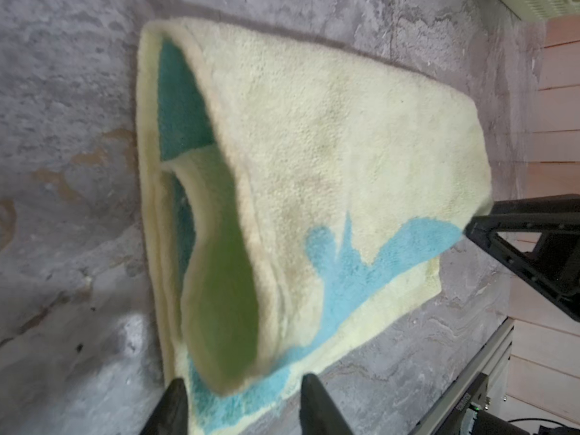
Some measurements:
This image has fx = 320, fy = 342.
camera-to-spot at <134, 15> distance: 0.091 metres
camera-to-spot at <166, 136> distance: 0.099 metres
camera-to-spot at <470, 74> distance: 0.327 metres
